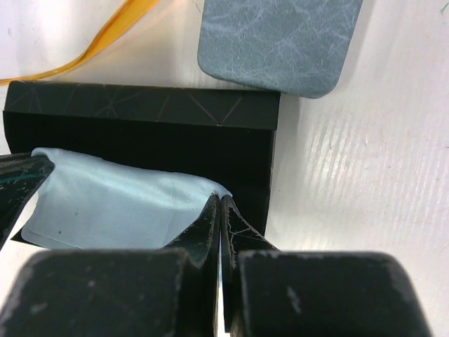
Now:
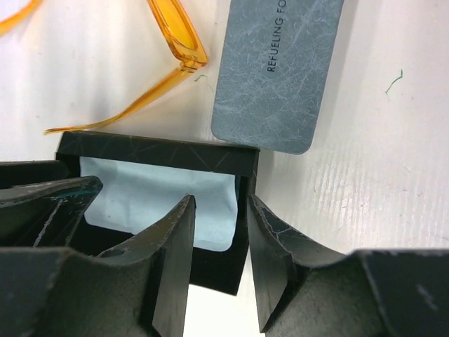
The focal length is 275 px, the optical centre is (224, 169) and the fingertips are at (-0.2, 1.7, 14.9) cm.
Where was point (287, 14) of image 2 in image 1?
out of view
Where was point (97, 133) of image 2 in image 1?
[57, 82]
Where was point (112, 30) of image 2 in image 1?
out of view
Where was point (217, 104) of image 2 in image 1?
[207, 23]
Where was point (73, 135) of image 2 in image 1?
[24, 85]
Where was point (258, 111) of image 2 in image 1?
[265, 33]
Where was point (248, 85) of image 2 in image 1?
out of view
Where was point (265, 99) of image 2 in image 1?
[276, 13]
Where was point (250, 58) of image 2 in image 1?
out of view
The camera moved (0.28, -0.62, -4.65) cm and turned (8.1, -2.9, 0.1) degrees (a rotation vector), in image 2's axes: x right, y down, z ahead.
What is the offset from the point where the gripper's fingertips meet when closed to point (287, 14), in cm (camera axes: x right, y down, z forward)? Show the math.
Same point in image 1: out of view, so can't triangulate
Estimated depth ≈ 15.9 cm
Right of the camera = (x − centre x) × depth / focal length = (287 − 224) × 15.9 / 275 = 3.6 cm
Down from the camera = (y − centre y) × depth / focal length = (14 − 169) × 15.9 / 275 = -9.0 cm
Offset = (right, down, depth) − fingertips = (3.6, -9.0, 15.9) − (-0.2, 1.7, 14.9) = (3.8, -10.7, 1.0) cm
Between the fingers? no
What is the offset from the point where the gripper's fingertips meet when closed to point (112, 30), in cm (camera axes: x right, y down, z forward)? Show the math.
Same point in image 1: out of view, so can't triangulate
Estimated depth ≈ 22.8 cm
Right of the camera ≈ -9.4 cm
Down from the camera ≈ -11.7 cm
Offset = (right, down, depth) − fingertips = (-9.4, -11.7, 22.8) − (-0.2, 1.7, 14.9) = (-9.2, -13.4, 7.9) cm
Between the fingers? no
